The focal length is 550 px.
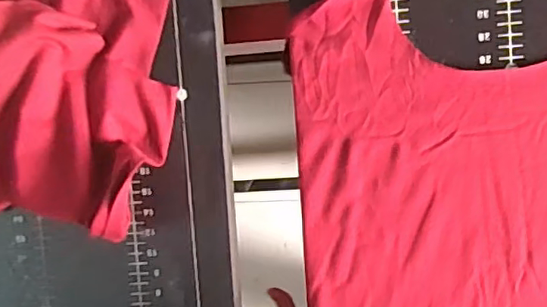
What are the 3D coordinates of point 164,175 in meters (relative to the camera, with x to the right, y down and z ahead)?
(-0.099, 0.023, 0.573)

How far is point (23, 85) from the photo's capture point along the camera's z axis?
0.586 meters

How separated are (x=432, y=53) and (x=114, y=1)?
1.012ft

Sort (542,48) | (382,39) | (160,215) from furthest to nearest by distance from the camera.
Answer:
(160,215), (382,39), (542,48)

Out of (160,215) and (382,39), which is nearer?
(382,39)

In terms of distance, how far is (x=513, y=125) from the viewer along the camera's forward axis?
1.498 ft

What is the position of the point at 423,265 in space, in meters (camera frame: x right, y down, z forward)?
(0.138, 0.102, 0.483)

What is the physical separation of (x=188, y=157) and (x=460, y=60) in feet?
0.904

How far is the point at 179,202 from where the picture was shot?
1.878ft

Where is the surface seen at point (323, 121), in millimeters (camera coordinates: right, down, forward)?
(50, -29, 516)

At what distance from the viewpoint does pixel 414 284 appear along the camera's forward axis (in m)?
0.485

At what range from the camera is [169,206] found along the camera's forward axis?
576 mm

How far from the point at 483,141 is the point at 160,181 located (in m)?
0.314

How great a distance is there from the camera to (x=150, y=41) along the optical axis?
1.885 feet

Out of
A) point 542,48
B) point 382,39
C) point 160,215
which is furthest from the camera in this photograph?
point 160,215

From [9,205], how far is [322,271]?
0.317m

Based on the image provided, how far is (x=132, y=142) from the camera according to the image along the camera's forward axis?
22.58 inches

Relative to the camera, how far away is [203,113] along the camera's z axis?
22.22 inches

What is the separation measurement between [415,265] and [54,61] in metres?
0.384

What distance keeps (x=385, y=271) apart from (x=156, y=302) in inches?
9.20

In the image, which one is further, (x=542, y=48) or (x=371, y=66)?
(x=371, y=66)

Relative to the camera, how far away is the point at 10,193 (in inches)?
23.45
